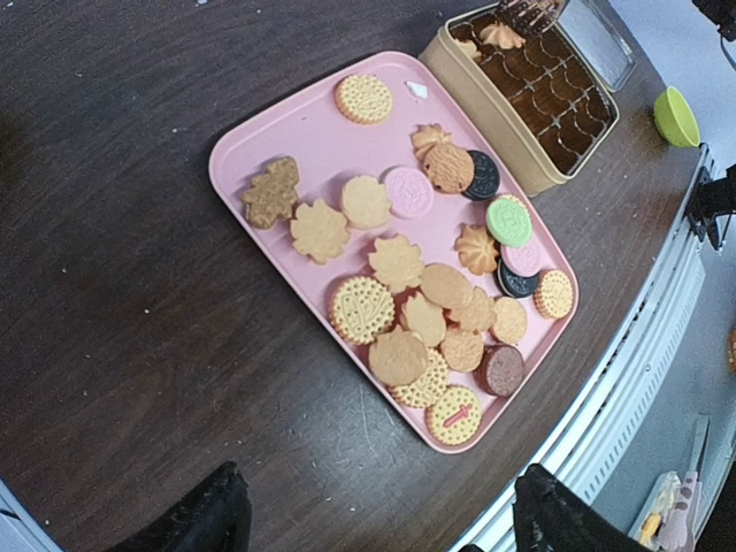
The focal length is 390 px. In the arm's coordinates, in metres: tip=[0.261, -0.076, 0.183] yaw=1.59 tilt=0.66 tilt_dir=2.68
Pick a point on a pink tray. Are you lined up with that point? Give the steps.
Pink tray: pixel (334, 150)
Going straight down, the gripper lands at: (295, 398)
Gap right in the picture ~ 0.021 m
Gap up in the picture ~ 0.188 m
Picture right, in the arm's axes = (cos(yaw), sin(yaw)) = (cos(1.59), sin(1.59)) = (-0.019, 1.000)
Picture up, in the arm's axes = (-sin(yaw), cos(yaw)) = (-1.000, -0.019)
Move = gap right * picture right + gap up * picture up = 0.021 * (-0.019, 1.000) + 0.188 * (-1.000, -0.019) = (-0.188, 0.017) m
Goal = tip + move = (0.261, -0.076) + (-0.188, 0.017) = (0.073, -0.059) m
Distance to move = sqrt((-0.188)**2 + 0.017**2) = 0.189 m
Lined up (within 0.02 m)? 0.189 >= 0.02, so no
